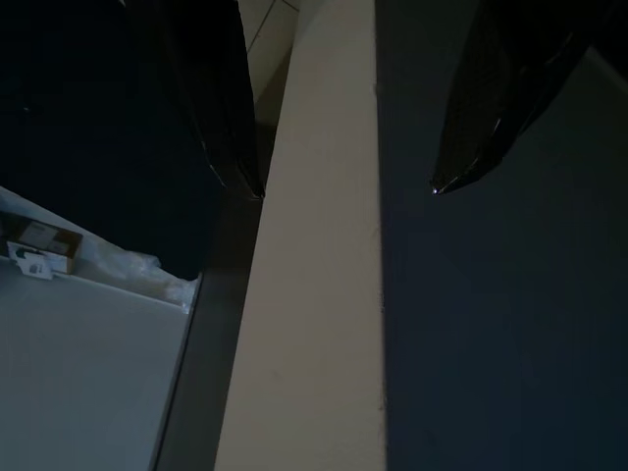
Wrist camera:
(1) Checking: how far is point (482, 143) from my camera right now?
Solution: 8.4 centimetres
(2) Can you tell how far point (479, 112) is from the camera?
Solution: 8.4 centimetres
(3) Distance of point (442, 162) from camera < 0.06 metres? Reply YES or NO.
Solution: NO
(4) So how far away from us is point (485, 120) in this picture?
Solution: 8.1 centimetres
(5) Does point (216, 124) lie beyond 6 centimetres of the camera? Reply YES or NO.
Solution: YES
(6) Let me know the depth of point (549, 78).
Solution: 6.8 centimetres
